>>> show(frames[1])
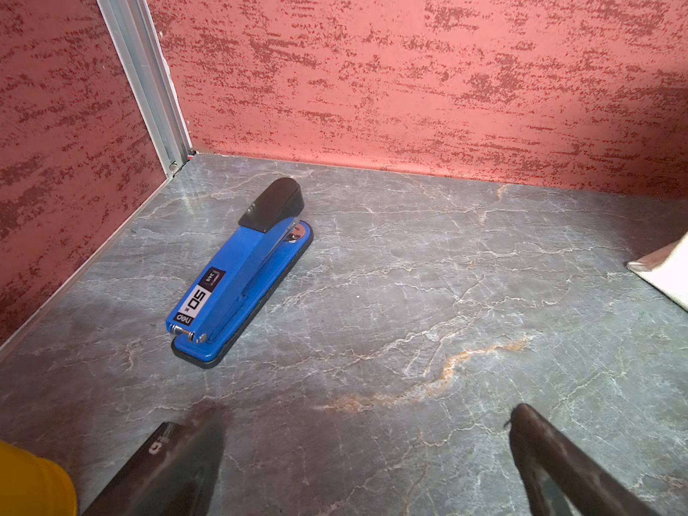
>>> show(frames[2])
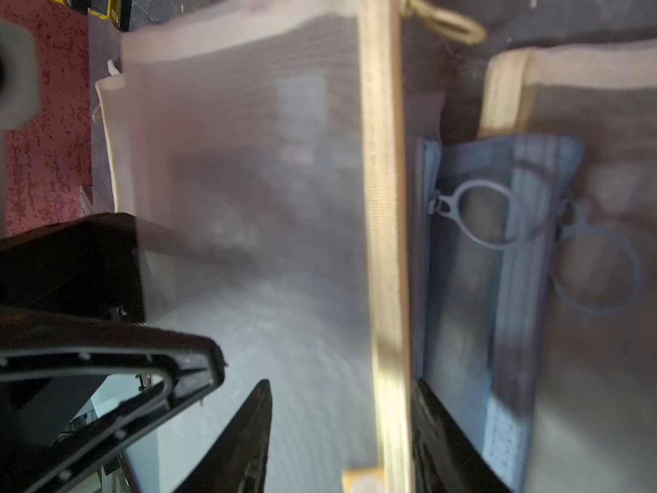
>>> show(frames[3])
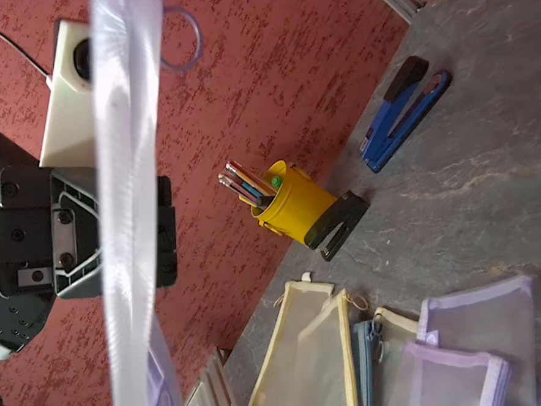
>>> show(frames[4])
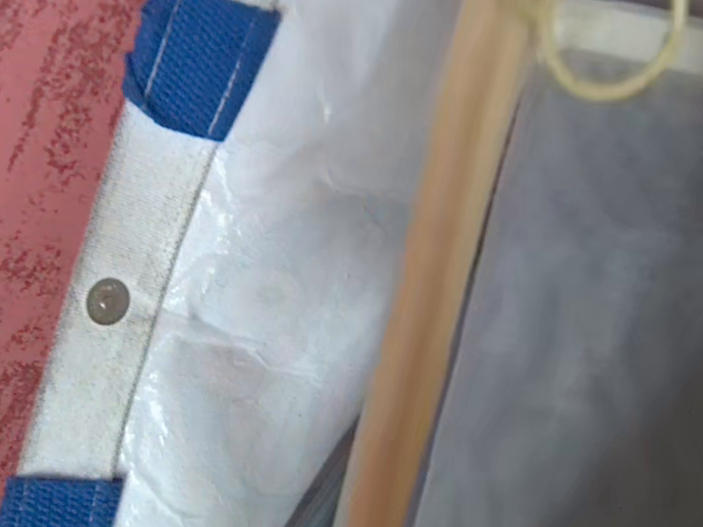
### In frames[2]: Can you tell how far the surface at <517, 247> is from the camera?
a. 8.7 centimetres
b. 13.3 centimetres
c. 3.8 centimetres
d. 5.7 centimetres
a.

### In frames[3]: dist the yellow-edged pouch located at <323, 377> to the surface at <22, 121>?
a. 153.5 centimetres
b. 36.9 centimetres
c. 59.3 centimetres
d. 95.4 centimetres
c.

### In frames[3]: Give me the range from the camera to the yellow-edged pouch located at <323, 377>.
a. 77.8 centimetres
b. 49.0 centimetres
b.

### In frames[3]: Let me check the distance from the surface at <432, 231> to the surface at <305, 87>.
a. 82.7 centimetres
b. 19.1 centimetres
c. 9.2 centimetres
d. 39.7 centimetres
d.

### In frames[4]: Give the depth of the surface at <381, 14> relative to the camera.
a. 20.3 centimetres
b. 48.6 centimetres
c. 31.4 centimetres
a.

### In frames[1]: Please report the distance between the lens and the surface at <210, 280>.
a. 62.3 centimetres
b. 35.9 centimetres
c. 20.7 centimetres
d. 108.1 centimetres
c.

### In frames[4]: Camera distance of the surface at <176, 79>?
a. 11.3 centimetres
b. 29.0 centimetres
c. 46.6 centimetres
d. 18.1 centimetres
d.

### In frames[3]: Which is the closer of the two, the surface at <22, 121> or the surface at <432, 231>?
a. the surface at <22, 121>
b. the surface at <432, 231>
b.

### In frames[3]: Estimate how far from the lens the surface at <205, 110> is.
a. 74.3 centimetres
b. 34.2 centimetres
a.

